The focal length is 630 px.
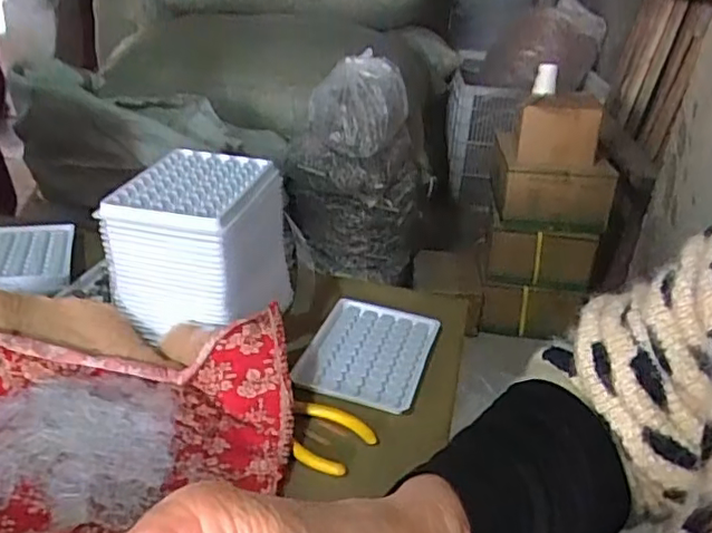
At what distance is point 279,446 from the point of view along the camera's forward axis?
1.339 feet

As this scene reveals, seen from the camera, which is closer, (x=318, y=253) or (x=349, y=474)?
(x=349, y=474)

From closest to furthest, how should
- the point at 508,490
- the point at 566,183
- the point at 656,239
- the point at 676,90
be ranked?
the point at 508,490 < the point at 656,239 < the point at 566,183 < the point at 676,90

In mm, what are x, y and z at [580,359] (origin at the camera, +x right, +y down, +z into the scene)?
(118, 49, 333)

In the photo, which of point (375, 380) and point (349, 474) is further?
point (375, 380)

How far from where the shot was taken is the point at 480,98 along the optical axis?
259.6 cm

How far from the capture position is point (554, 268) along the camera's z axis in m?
1.851

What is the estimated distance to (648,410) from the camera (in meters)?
0.298

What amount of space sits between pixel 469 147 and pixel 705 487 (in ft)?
8.669

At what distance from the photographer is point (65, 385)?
431 millimetres

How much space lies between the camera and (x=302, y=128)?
188.8 centimetres

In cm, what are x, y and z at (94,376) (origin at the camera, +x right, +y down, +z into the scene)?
(-18.4, 7.7, 44.7)

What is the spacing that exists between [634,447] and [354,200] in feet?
4.992

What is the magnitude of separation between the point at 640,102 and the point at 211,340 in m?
2.051

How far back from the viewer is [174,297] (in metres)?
0.470

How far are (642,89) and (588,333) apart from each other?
2.066m

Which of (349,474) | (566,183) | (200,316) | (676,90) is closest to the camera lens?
(349,474)

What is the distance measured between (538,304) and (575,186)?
38.5 cm

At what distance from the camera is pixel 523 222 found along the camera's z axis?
1.738 metres

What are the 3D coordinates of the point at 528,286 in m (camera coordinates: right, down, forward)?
(0.507, 0.057, 1.867)

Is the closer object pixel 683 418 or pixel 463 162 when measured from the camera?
pixel 683 418

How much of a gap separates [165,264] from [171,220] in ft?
0.137

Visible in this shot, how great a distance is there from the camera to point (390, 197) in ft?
5.912
